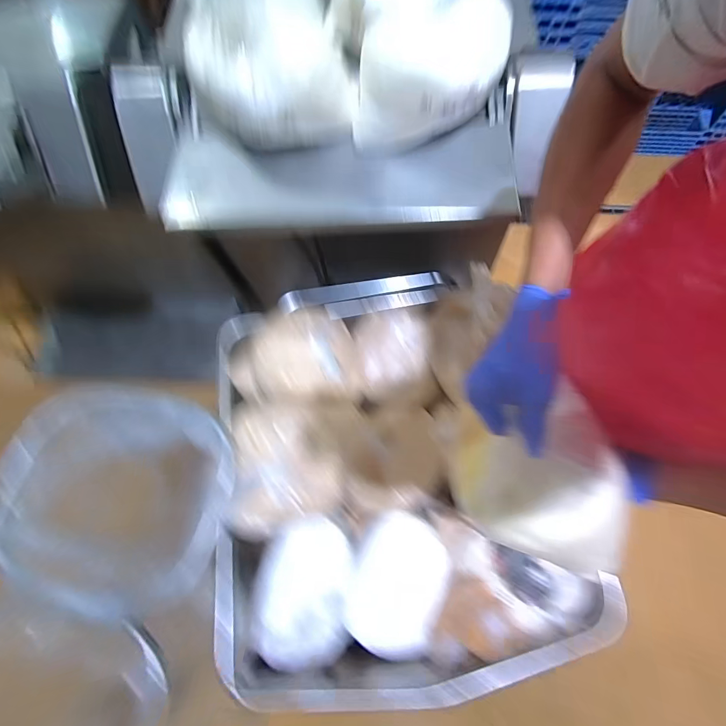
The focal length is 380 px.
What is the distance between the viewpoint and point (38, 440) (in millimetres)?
658

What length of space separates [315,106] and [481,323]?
50.0 centimetres

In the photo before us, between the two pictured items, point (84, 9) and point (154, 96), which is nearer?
point (154, 96)

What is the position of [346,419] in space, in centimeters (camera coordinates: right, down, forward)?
(-2.7, 11.5, 77.8)

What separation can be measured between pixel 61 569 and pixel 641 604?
221.5cm

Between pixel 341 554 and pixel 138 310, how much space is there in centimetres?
125.4

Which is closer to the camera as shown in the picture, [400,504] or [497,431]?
[497,431]

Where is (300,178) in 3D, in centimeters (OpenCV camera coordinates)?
(-10.8, -32.9, 68.5)

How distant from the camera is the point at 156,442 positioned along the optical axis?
751 mm

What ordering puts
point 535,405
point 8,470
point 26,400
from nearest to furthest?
1. point 535,405
2. point 8,470
3. point 26,400

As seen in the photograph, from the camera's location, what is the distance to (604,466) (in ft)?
1.28

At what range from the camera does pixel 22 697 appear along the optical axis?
27.78 inches

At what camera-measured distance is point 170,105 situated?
0.74 m

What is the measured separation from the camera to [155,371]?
1.53 metres

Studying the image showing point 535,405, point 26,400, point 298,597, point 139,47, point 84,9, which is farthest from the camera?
point 26,400

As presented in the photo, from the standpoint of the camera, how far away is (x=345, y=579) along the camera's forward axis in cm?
77.6

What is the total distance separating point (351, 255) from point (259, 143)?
0.31m

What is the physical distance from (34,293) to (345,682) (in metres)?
2.00

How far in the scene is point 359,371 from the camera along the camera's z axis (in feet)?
2.74

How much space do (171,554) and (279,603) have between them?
229 millimetres

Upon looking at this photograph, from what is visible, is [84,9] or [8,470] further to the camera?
[84,9]

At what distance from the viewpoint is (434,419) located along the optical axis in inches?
33.21

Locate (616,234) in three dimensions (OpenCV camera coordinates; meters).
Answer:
(0.254, -0.127, 0.358)
